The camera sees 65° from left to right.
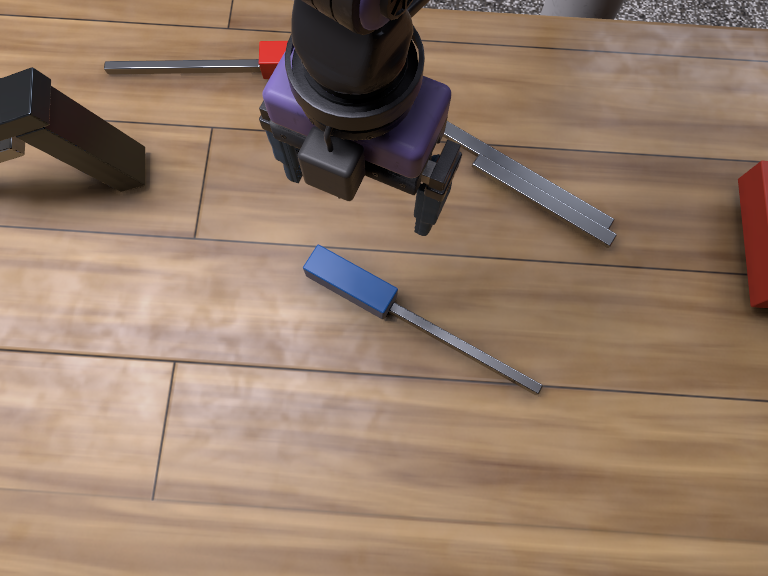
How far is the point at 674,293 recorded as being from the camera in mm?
668

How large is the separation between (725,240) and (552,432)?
0.300m

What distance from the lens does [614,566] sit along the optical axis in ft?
1.944

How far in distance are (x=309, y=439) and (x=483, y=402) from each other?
18.5 cm

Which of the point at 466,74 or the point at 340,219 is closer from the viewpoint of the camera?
the point at 340,219

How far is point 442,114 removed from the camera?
12.96 inches

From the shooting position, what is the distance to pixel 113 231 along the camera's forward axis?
0.683 metres

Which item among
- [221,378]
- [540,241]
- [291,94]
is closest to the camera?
[291,94]

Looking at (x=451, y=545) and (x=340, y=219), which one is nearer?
(x=451, y=545)

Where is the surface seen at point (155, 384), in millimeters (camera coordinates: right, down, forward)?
(-241, 102, 637)

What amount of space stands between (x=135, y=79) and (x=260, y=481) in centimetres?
50.0

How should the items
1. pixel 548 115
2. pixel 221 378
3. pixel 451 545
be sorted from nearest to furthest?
pixel 451 545
pixel 221 378
pixel 548 115

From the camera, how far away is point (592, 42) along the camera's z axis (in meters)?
0.756

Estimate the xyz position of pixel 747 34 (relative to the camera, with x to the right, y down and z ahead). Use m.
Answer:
(0.457, -0.319, 0.761)

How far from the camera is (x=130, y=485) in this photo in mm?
610

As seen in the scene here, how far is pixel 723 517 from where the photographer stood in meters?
0.606

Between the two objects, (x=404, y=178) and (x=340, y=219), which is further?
(x=340, y=219)

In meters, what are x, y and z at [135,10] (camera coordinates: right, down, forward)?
(-0.314, -0.350, 0.763)

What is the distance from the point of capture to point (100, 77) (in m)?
0.737

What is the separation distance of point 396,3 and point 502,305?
0.463m

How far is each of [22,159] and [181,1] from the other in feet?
0.909

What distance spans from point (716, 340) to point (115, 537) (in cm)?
65.5

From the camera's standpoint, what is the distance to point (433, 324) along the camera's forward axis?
64.5 centimetres
